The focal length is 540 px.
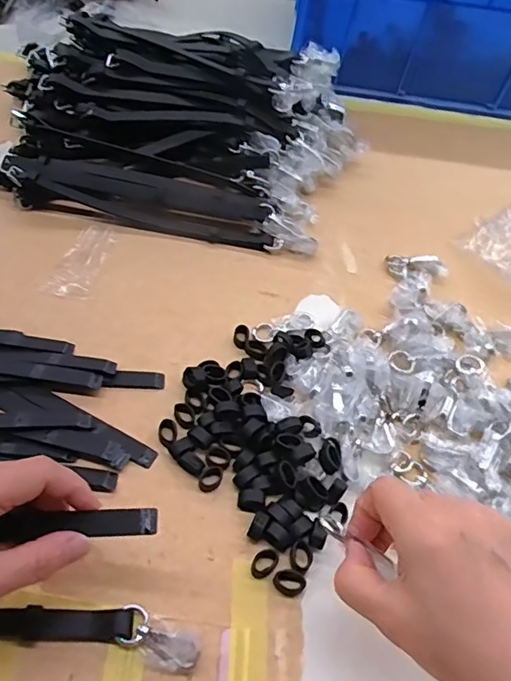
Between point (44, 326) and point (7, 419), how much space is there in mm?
99

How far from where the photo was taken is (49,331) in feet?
1.544

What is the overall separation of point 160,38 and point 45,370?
48.8 cm

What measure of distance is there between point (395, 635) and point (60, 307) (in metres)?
0.368

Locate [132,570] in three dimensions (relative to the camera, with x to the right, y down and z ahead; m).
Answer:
(-0.084, 0.156, 0.368)

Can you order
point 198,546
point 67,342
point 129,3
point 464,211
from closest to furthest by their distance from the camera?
1. point 198,546
2. point 67,342
3. point 464,211
4. point 129,3

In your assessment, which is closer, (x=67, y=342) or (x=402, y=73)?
(x=67, y=342)

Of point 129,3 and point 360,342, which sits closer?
point 360,342

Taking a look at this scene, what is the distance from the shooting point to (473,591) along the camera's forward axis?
275 mm

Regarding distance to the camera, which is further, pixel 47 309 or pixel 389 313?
pixel 389 313

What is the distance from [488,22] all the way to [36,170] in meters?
0.618

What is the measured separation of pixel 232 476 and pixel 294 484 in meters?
0.046

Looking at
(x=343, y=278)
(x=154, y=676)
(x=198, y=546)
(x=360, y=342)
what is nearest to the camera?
(x=154, y=676)

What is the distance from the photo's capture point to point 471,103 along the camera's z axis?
2.673ft

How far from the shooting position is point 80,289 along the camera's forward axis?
50.4 centimetres

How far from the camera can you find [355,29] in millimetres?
754

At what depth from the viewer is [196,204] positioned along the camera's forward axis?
0.576 m

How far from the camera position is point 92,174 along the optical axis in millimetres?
578

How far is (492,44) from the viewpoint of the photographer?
0.754 metres

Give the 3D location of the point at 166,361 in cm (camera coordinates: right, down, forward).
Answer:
(-7.9, 1.8, 47.4)

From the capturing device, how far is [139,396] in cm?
44.7

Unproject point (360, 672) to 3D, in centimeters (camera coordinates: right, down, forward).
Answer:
(6.5, 21.0, 35.7)

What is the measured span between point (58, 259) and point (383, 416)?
335mm
